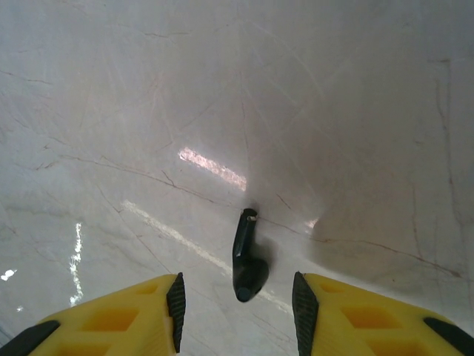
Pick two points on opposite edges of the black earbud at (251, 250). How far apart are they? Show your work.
Real span ≈ 3.2 cm
Endpoints: (251, 208), (251, 299)
Apparent span = 299 - 208 = 91 px
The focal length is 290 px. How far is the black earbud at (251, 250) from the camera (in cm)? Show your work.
Distance = focal length * real span / apparent span = 290 * 3.2 / 91 = 10.2 cm
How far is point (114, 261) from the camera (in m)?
0.153
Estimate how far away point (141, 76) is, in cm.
10.3
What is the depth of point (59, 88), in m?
0.122
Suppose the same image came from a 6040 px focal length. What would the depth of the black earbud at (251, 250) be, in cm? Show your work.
Distance = focal length * real span / apparent span = 6040 * 3.2 / 91 = 212.4 cm
